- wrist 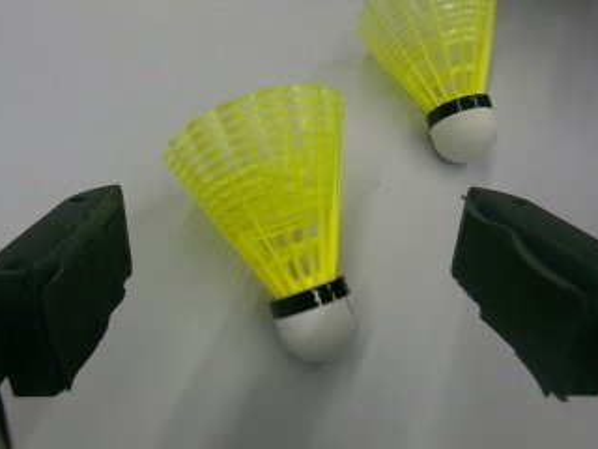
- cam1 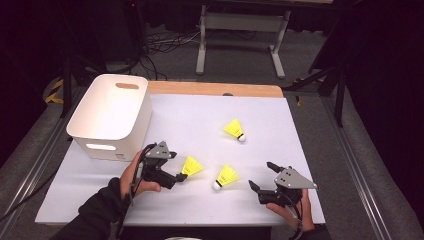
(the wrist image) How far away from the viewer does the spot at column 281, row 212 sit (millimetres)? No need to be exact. 129 mm
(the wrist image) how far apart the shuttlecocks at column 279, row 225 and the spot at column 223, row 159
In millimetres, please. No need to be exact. 27 mm
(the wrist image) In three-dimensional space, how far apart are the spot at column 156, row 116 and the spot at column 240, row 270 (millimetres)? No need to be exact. 86 mm
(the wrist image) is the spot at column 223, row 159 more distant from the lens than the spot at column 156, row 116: no
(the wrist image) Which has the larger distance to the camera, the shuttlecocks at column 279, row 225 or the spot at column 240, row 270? the spot at column 240, row 270
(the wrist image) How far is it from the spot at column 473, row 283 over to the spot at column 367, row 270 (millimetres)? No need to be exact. 69 mm
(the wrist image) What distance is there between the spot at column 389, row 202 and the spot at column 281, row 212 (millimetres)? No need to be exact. 67 mm
